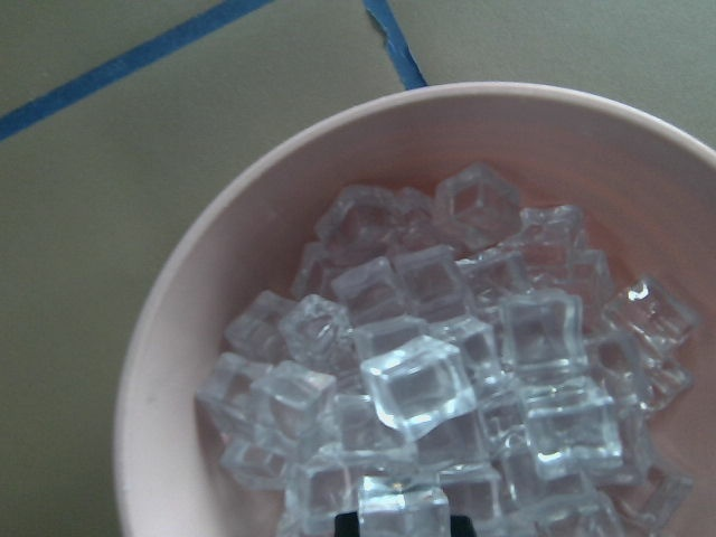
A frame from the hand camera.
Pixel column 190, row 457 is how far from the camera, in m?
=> About 0.173 metres
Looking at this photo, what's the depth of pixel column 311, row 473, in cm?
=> About 16.6 centimetres
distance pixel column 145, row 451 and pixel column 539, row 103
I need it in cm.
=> About 14.7 centimetres
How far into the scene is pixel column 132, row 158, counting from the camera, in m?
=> About 0.242 metres
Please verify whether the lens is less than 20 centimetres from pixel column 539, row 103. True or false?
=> True
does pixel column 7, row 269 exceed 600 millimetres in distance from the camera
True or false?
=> False
